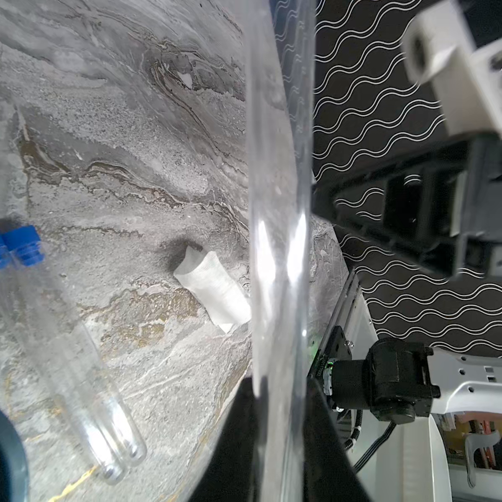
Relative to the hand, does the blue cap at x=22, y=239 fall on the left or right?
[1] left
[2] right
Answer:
[1]
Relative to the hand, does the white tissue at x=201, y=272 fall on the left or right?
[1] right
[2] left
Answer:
[2]
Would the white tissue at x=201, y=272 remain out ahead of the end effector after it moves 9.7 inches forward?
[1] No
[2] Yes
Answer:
[1]
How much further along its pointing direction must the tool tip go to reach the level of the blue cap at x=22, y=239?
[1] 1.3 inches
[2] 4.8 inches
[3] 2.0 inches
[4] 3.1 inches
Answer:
[4]
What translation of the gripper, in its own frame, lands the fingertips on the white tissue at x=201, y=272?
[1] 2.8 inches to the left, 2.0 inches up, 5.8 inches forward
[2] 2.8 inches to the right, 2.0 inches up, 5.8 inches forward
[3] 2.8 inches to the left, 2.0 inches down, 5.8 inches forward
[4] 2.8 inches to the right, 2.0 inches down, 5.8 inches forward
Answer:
[3]
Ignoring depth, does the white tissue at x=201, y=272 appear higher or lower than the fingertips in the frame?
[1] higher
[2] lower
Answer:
[1]
